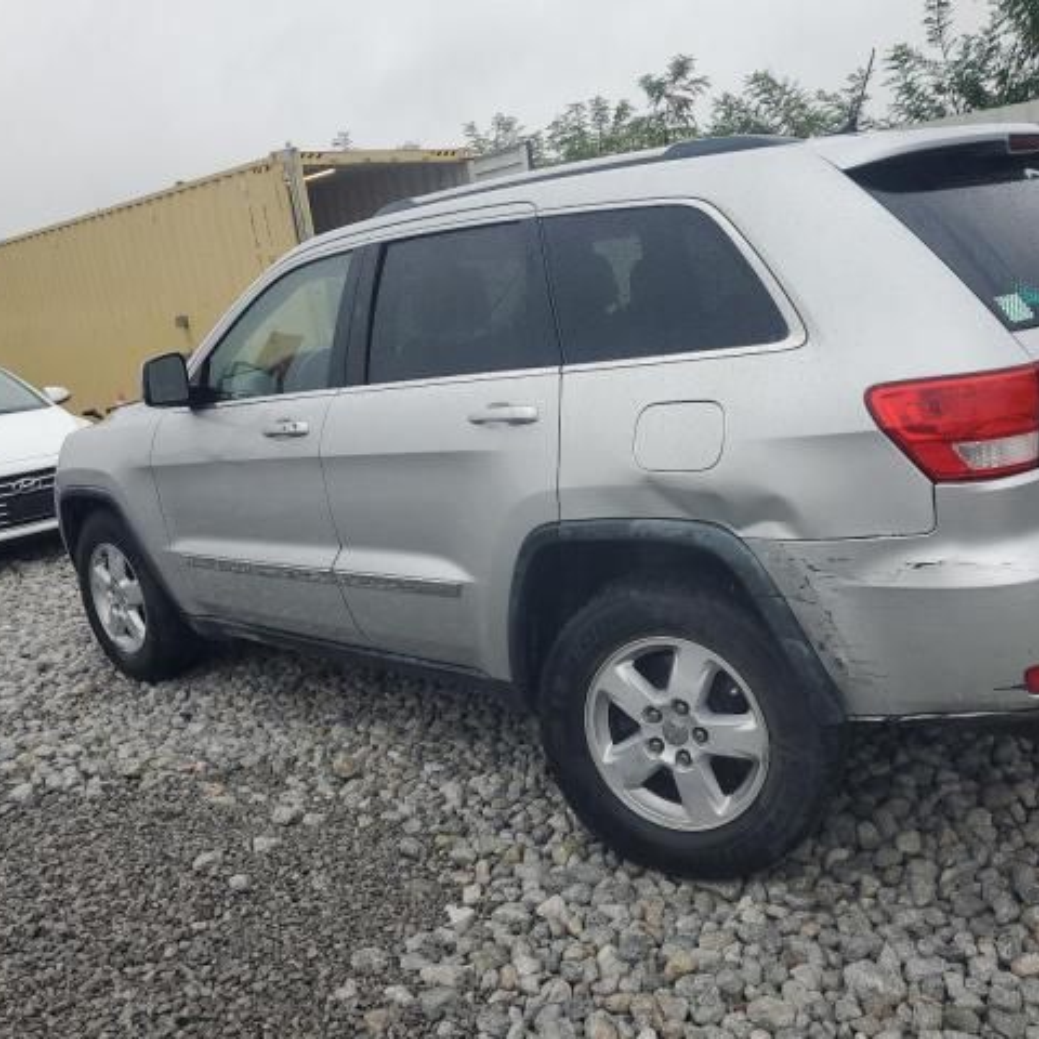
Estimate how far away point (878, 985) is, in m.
2.523
